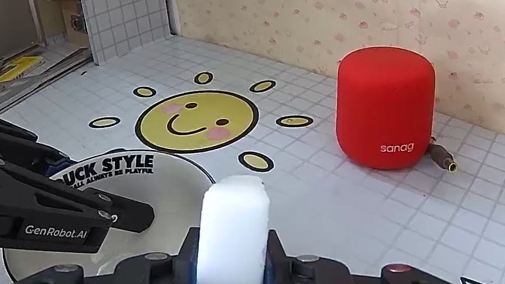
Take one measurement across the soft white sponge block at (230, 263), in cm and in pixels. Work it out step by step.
Physical size ≈ 1.7 cm
Endpoints: (197, 261), (264, 266)
Size in the image = √((264 − 197)² + (266 − 261)²) = 67 px
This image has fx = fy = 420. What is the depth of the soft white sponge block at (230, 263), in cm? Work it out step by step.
Distance = focal length × physical size / size in the image = 420 × 1.7 / 67 = 10.7 cm
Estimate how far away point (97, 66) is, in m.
0.559
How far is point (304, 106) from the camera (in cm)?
41.1
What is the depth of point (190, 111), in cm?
42.3
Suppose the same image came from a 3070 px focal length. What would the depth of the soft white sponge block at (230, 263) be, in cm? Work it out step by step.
Distance = focal length × physical size / size in the image = 3070 × 1.7 / 67 = 77.9 cm
